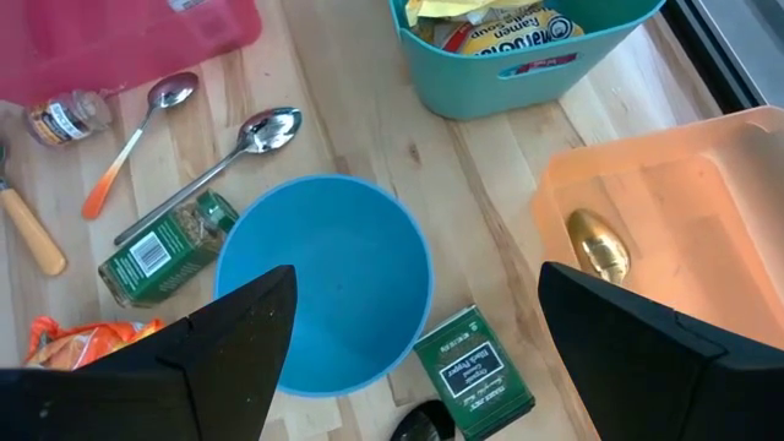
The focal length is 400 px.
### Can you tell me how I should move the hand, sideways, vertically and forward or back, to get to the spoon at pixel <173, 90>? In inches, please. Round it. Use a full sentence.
Seen from the gripper's frame, the fingertips reach the spoon at pixel <173, 90> by moving 9 inches to the left, 1 inch up and 12 inches forward.

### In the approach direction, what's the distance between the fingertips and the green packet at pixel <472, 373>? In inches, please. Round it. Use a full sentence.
The gripper's remaining advance to be level with the green packet at pixel <472, 373> is 5 inches.

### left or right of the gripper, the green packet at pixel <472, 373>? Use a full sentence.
Relative to the gripper, the green packet at pixel <472, 373> is on the right.

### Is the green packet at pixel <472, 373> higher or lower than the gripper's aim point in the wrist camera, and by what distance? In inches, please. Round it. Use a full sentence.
In the wrist view, the vertical jog that puts the tool tip in line with the green packet at pixel <472, 373> is 6 inches down.

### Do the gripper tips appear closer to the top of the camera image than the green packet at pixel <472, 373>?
Yes.

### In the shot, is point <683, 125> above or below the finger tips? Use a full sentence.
In the shot, point <683, 125> is above the finger tips.

